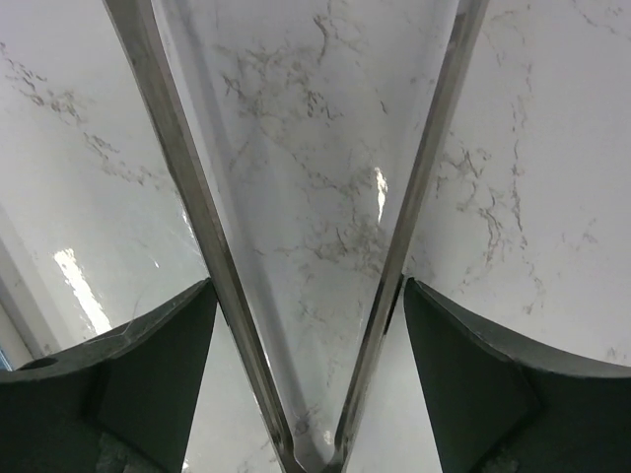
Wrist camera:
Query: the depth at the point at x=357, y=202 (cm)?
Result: Roughly 14.4 cm.
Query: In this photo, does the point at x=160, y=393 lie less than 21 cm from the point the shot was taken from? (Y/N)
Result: Y.
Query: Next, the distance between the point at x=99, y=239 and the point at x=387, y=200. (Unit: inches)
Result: Roughly 4.5 in.
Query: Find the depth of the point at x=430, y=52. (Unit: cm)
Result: Roughly 12.9 cm.
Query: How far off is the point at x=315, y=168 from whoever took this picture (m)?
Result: Roughly 0.141 m.
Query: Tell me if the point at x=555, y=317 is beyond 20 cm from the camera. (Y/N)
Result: N.
